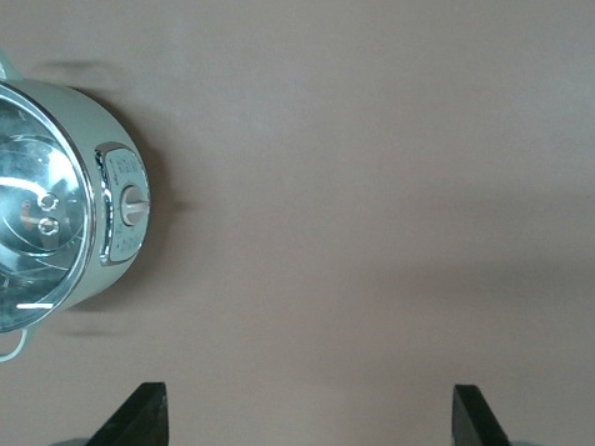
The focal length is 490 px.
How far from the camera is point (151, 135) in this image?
570 millimetres

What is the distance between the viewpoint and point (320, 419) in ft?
1.960

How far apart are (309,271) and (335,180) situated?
111 mm

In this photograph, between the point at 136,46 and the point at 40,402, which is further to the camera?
the point at 40,402

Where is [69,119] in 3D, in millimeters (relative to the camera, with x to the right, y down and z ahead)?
(-207, -95, 461)

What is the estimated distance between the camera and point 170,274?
0.593m

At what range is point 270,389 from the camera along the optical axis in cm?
60.0

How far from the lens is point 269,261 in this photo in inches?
22.64

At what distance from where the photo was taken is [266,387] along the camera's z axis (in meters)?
0.600

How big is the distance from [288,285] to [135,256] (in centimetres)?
17.2

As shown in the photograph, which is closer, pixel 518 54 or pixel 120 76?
pixel 518 54

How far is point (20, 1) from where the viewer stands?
1.858ft

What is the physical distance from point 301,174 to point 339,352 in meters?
0.219

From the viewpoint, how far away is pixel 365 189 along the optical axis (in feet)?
1.796

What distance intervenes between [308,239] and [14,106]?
31.9 centimetres

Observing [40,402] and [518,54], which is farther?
[40,402]

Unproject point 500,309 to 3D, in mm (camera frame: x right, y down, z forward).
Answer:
(239, 101, 548)

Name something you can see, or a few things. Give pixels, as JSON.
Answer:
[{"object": "glass lid", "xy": [24, 216]}]
